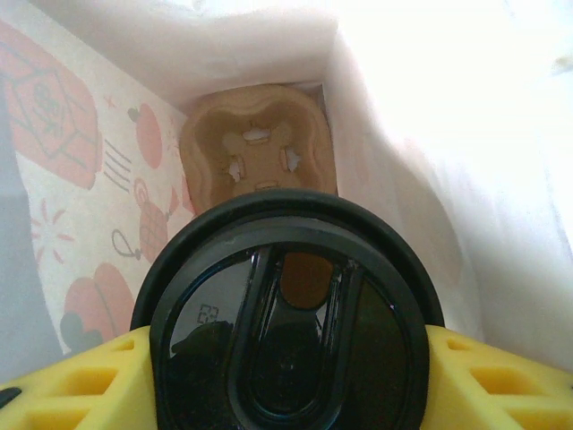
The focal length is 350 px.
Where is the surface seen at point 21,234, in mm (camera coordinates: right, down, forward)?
(-76, 4, 99)

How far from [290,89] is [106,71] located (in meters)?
0.122

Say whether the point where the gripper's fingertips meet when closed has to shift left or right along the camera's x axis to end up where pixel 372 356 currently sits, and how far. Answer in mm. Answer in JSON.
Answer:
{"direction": "right", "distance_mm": 19}

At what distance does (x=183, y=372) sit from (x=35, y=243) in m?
0.062

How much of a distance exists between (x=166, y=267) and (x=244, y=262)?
0.084 feet

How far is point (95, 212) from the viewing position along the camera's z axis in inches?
5.43

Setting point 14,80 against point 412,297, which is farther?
point 14,80

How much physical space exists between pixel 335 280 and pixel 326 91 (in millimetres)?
183

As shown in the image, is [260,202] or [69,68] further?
[69,68]

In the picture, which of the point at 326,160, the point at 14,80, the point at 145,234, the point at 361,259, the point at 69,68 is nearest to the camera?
the point at 361,259

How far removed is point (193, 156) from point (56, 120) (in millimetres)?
127

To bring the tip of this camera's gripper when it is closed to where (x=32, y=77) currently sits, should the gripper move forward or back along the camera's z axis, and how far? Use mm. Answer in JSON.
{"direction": "forward", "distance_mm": 21}

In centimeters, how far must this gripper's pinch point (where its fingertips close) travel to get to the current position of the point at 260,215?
3.7

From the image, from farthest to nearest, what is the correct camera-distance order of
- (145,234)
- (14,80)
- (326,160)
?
(326,160) → (145,234) → (14,80)

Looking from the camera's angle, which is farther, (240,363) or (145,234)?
(145,234)

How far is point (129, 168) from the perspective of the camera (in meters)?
0.171

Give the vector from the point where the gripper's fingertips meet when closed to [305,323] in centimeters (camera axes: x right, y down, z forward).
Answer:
(0.3, -0.9, -0.8)

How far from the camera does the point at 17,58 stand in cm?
10.9

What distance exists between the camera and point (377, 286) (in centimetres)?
8.3

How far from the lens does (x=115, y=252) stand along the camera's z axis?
0.486ft

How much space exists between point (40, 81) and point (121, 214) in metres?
0.061

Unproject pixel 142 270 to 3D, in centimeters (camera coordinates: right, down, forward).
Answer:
(-7.1, 2.6, 17.1)

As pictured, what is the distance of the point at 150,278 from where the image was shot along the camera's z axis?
0.094 metres

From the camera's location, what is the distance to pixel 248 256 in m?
0.084

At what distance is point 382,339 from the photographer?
8.3 cm

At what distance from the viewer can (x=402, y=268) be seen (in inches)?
3.72

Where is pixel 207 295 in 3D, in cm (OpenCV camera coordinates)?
(-1.9, 1.8, 8.4)
